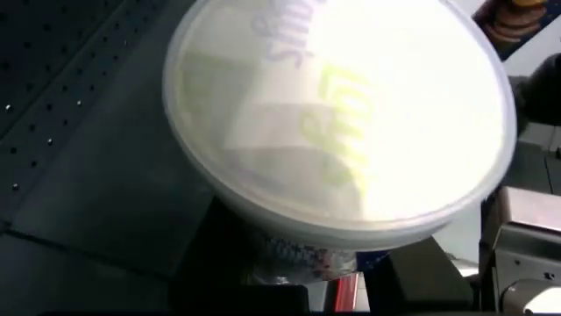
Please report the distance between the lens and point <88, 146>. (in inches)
11.6 inches
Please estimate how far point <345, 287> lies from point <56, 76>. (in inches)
12.8 inches
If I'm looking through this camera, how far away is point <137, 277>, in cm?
23.5 centimeters
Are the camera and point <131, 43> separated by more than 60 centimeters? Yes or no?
No
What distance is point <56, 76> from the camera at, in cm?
27.7 centimeters
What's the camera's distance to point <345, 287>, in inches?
9.3 inches
